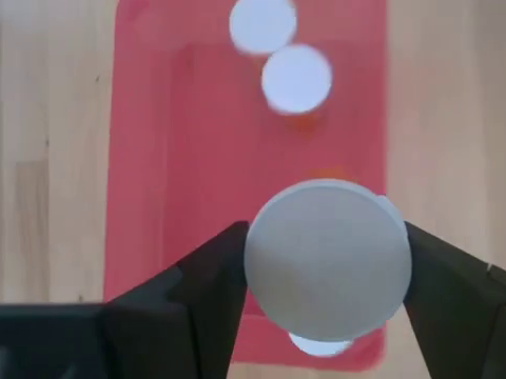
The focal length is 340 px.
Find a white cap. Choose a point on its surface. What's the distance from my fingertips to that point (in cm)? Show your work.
Where the fingertips would meet: at (317, 246), depth ≈ 10.9 cm
White cap: at (328, 252), depth ≈ 9.3 cm
Ahead = object depth - fingertip depth = 9.3 - 10.9 = -1.6 cm
Right of the fingertips ≈ 0.2 cm
Down from the fingertips ≈ -0.1 cm
Total distance = √(ahead² + right² + down²) = √((-1.6)² + 0.2² + (-0.1)²) = 1.6 cm
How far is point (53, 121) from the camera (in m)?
0.316
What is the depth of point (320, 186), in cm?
9.3
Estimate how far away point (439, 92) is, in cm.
27.4
